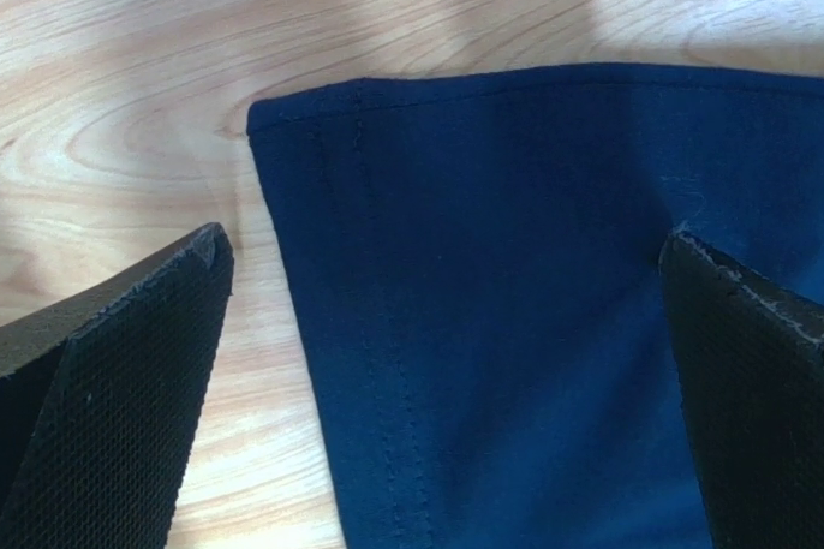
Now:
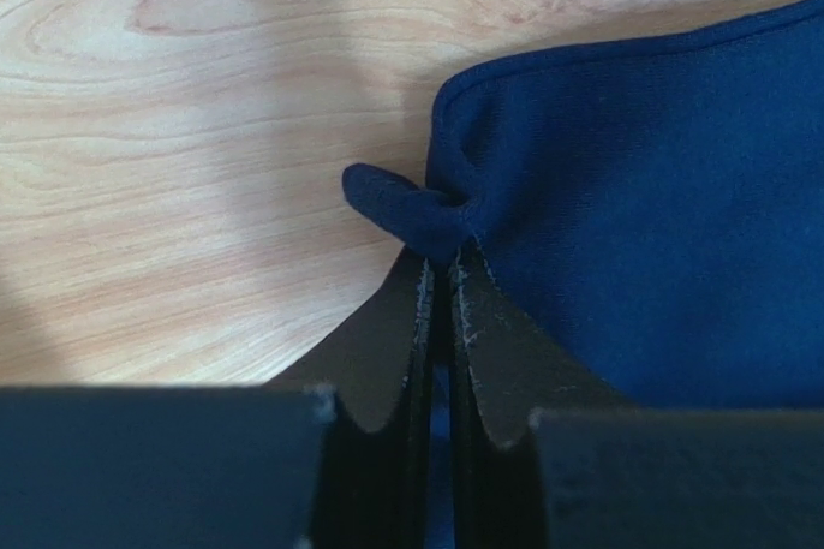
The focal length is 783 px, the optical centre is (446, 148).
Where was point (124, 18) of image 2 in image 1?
[215, 124]
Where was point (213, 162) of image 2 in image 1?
[284, 258]
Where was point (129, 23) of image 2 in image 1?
[219, 128]
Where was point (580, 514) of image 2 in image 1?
on the gripper
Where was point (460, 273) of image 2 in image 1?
on the gripper
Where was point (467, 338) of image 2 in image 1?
on the gripper
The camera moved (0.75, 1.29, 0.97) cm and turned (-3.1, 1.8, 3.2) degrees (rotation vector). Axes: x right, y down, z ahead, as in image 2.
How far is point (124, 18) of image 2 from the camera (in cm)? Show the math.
Same point in image 1: (215, 124)
Lens distortion: small
Corrected for the turn = (215, 124) rotated by (3.1, -1.8, -3.2) degrees = (185, 95)
Disparity in y = 95 - 18 = 77 px
Pixels from centre = 95 - 148 = -53 px
Depth = (focal length * move down - pixels from centre * move ahead) / disparity = (783 * 1.29 - (-53) * 0.97) / 77 = (1010.07 - (-51.41)) / 77 = 1061.48 / 77 = 13.8 cm
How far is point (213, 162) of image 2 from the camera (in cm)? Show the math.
Same point in image 1: (284, 258)
Lens distortion: small
Corrected for the turn = (284, 258) rotated by (3.1, -1.8, -3.2) degrees = (265, 225)
Disparity in y = 225 - 162 = 63 px
Pixels from centre = 225 - 148 = 77 px
Depth = (focal length * move down - pixels from centre * move ahead) / disparity = (783 * 1.29 - 77 * 0.97) / 63 = (1010.07 - 74.69) / 63 = 935.38 / 63 = 14.8 cm
